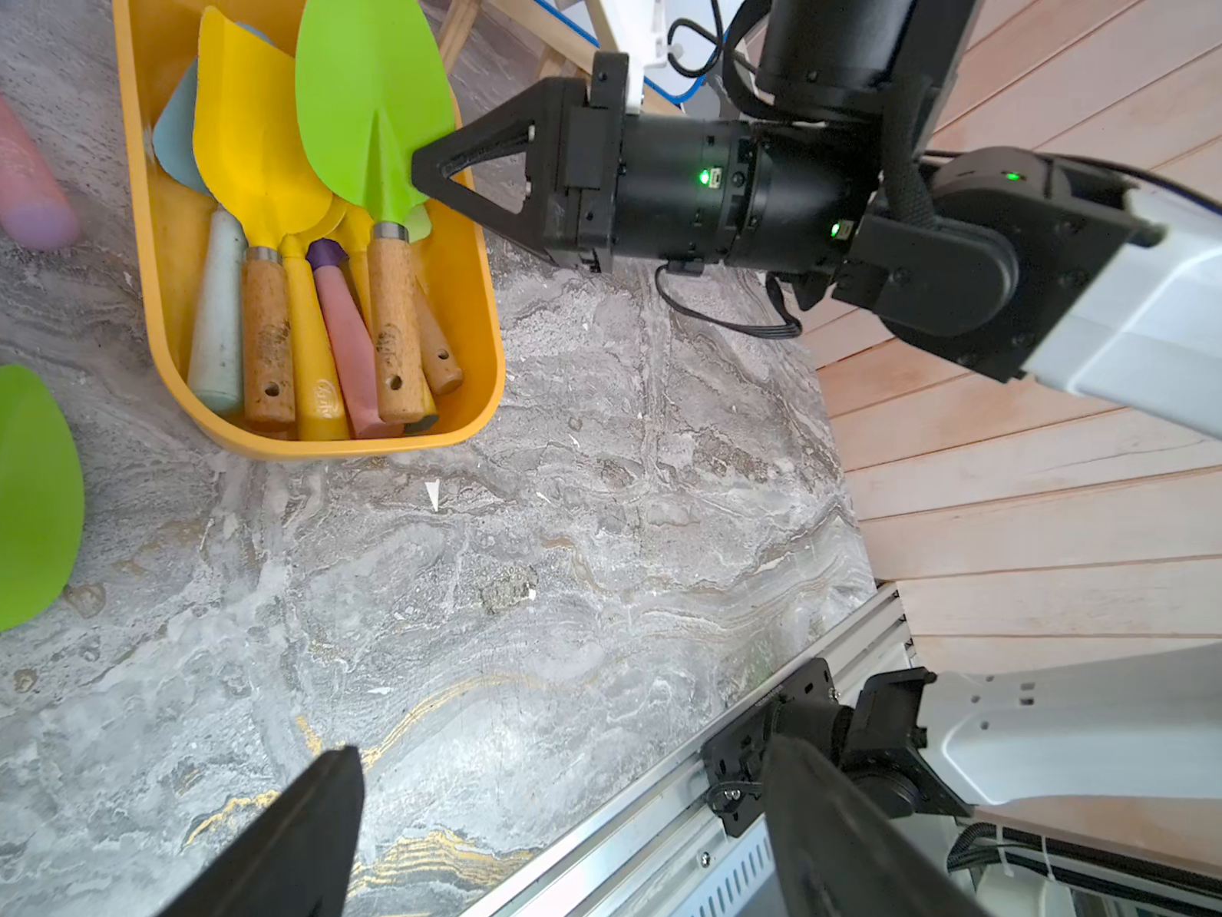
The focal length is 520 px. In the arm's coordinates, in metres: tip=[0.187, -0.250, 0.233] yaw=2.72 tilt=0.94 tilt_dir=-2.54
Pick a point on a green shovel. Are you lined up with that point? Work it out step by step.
Green shovel: pixel (371, 103)
Where the gripper would land if lowered straight down: (316, 683)
Gap right in the image ≈ -0.026 m (measured parallel to the ground, though from here the point appears right of the landing spot)
Gap up in the image ≈ 0.244 m
Image right, in the arm's axes = (cos(yaw), sin(yaw)) = (cos(2.72), sin(2.72)) = (-0.912, 0.409)
Image up, in the arm's axes = (-sin(yaw), cos(yaw)) = (-0.409, -0.912)
Move = gap right × image right + gap up × image up = -0.026 × (-0.912, 0.409) + 0.244 × (-0.409, -0.912) = (-0.076, -0.233) m
Goal = tip + move = (0.187, -0.250) + (-0.076, -0.233) = (0.111, -0.483) m
Distance to move = √((-0.076)² + (-0.233)²) = 0.245 m
Lined up (within 0.02 m)? 0.245 ≥ 0.02, so no
